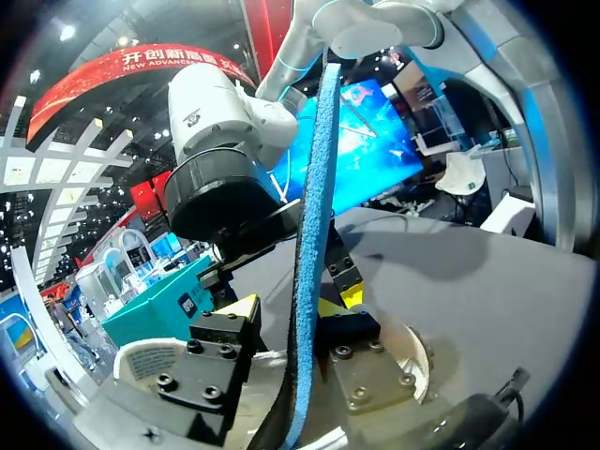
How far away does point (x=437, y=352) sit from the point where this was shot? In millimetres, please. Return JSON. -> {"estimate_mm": 121}
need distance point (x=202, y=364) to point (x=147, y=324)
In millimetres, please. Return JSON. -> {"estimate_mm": 420}
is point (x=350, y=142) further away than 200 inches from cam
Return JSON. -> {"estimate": false}
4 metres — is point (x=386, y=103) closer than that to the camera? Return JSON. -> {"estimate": true}
